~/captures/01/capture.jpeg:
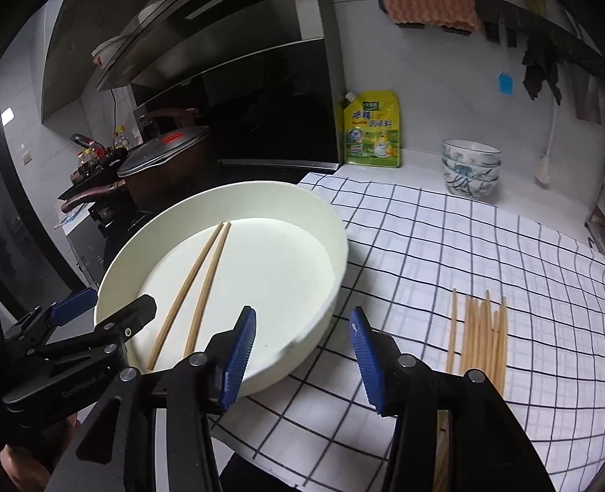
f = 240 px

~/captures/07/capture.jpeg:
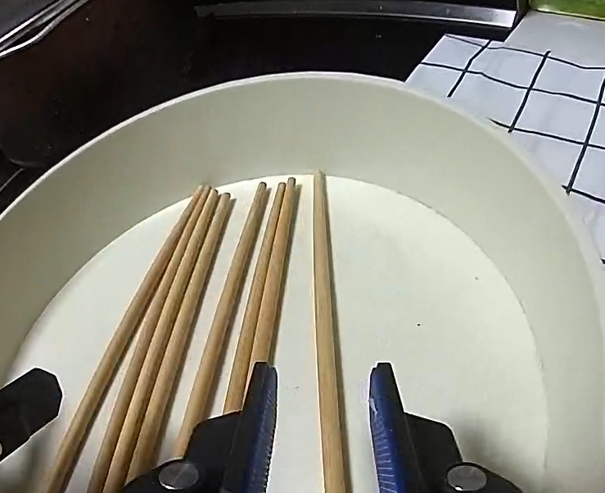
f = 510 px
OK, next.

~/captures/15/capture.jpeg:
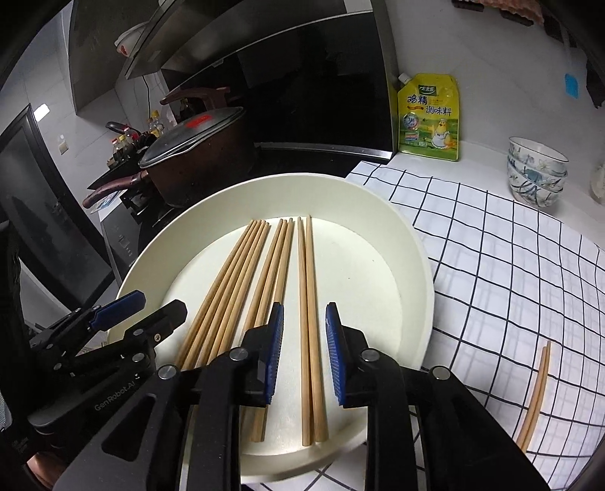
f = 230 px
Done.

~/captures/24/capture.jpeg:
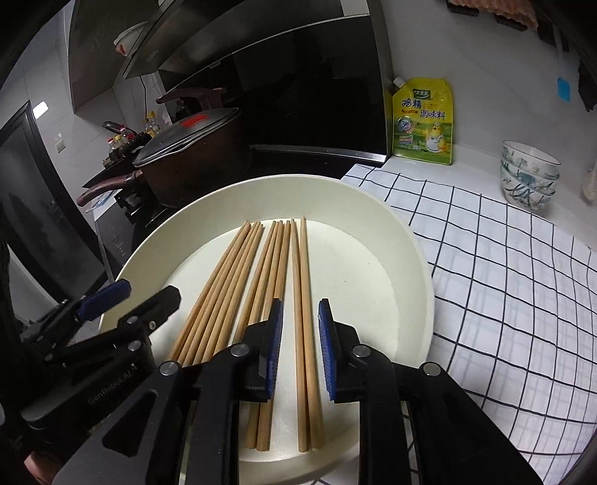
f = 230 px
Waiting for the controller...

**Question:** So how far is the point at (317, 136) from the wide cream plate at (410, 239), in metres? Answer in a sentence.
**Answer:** The direct distance between the point at (317, 136) and the wide cream plate at (410, 239) works out to 0.407 metres.

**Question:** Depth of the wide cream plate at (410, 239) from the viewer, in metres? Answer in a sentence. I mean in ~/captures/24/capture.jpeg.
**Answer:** The depth of the wide cream plate at (410, 239) is 0.148 metres.

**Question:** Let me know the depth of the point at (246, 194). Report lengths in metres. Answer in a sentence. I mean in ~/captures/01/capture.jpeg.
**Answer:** The z-distance from the camera to the point at (246, 194) is 0.338 metres.

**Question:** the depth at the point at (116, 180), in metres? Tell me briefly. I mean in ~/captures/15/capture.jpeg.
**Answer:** The scene depth at the point at (116, 180) is 0.295 metres.

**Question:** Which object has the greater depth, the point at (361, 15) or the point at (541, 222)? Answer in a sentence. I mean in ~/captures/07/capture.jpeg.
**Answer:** Of the point at (361, 15) and the point at (541, 222), the one with the larger depth is the point at (361, 15).

